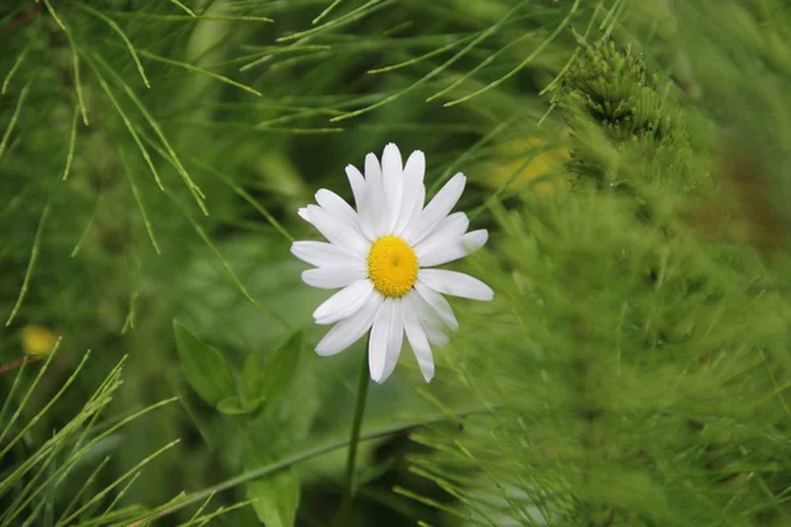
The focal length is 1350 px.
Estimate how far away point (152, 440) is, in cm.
37.8
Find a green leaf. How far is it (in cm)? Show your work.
Pixel: (203, 366)
Edges: (173, 322), (224, 398)
Size in pixels = √((224 − 173)² + (398 − 322)²) = 92 px
Real size ≈ 1.9 cm
Depth = focal length × real size / size in pixels = 1350 × 1.9 / 92 = 27.9 cm
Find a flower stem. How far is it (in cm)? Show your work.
Pixel: (353, 443)
Edges: (343, 525), (369, 337)
Size in pixels = √((369 − 343)² + (525 − 337)²) = 190 px
Real size ≈ 4.0 cm
Depth = focal length × real size / size in pixels = 1350 × 4.0 / 190 = 28.4 cm
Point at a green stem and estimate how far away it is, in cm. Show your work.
Pixel: (314, 455)
Edges: (161, 515), (496, 407)
Size in pixels = √((496 − 161)² + (515 − 407)²) = 352 px
Real size ≈ 7.3 cm
Depth = focal length × real size / size in pixels = 1350 × 7.3 / 352 = 28.0 cm
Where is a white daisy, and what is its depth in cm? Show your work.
Pixel: (389, 262)
Edges: (381, 381), (392, 144)
Size in pixels = √((392 − 381)² + (381 − 144)²) = 237 px
Real size ≈ 4.6 cm
Depth = focal length × real size / size in pixels = 1350 × 4.6 / 237 = 26.2 cm
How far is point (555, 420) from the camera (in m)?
0.252
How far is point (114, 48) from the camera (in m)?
0.332
